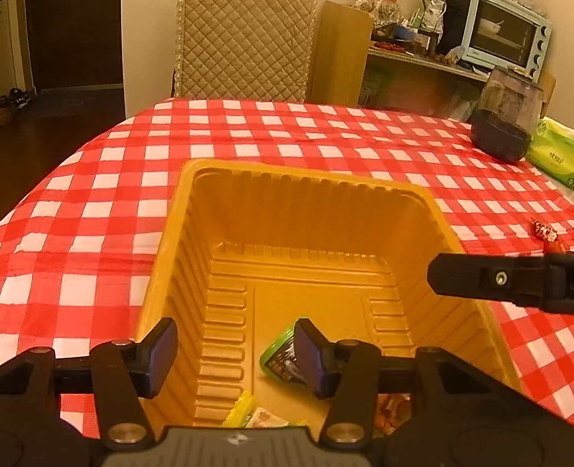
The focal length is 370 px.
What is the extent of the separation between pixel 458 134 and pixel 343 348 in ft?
2.259

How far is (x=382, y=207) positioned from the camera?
1.047ft

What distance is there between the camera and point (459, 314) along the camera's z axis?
0.767 ft

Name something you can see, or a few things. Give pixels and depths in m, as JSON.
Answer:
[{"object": "yellow tray", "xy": [312, 199], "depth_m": 0.309}]

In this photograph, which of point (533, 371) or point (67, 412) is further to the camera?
point (533, 371)

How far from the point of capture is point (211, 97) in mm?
1113

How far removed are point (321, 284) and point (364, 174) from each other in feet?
0.677

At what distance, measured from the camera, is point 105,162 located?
0.393 meters

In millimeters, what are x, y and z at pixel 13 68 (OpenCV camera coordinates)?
(-2112, -1335, 2148)

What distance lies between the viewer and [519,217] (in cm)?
45.7

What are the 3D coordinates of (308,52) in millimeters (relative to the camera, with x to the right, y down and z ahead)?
(83, -581, 1108)

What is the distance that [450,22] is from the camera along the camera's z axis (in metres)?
1.126

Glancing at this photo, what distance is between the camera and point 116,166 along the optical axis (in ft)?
1.278

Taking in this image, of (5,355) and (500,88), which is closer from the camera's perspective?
(5,355)

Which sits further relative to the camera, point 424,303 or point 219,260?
point 219,260

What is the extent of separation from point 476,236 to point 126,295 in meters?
0.372

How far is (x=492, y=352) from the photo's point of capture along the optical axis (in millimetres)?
195

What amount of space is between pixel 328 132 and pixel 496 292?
18.04 inches
